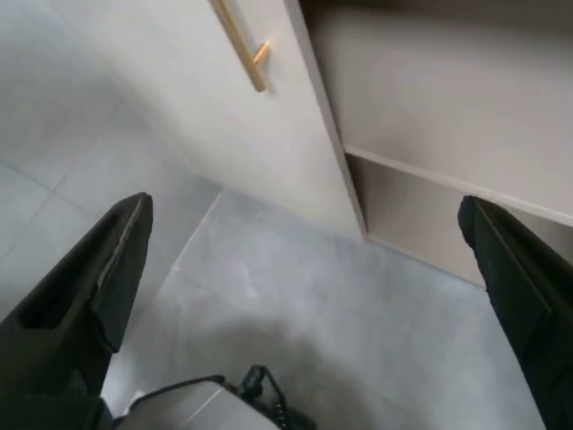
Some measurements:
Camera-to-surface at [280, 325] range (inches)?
33.5in
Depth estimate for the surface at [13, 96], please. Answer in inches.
21.7in
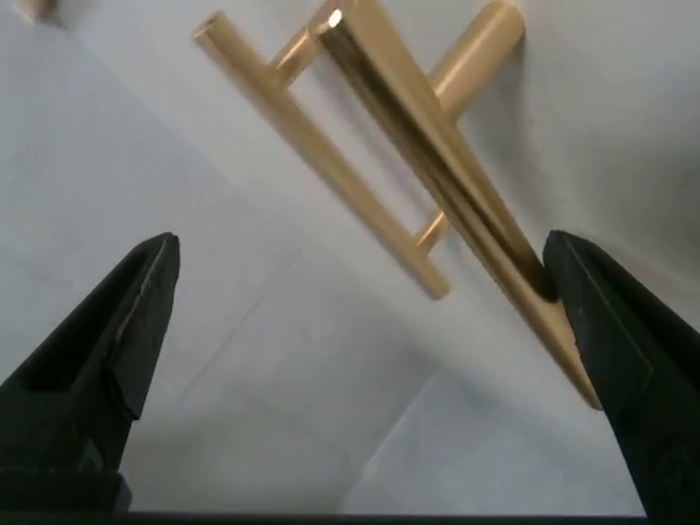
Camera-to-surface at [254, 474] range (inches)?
27.8in
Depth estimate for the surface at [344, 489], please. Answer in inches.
31.9in
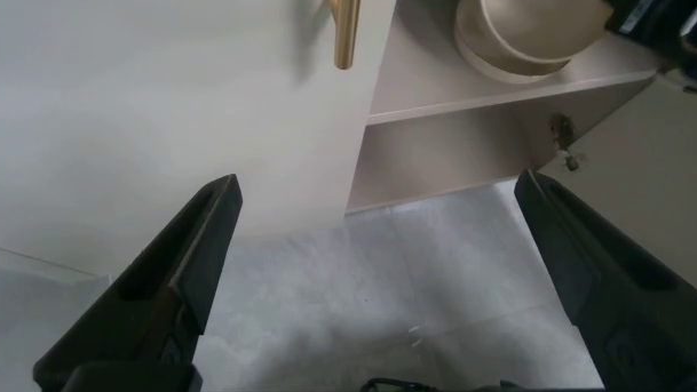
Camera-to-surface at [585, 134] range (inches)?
21.5in
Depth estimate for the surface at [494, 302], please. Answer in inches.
28.0in
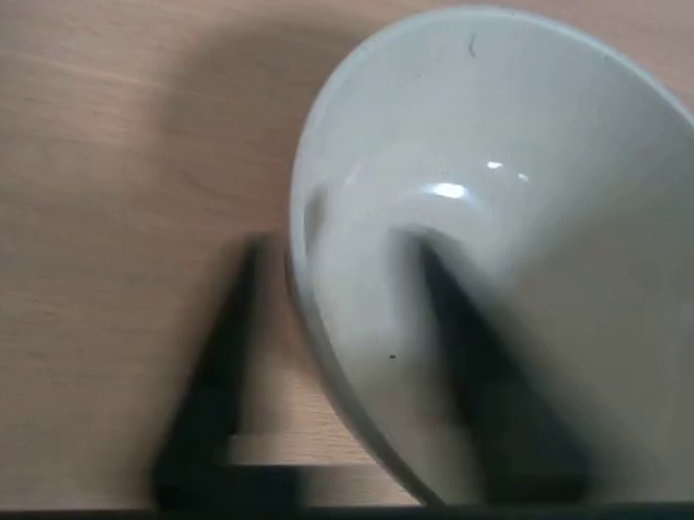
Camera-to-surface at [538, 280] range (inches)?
6.7in
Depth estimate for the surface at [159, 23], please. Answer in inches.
6.0in
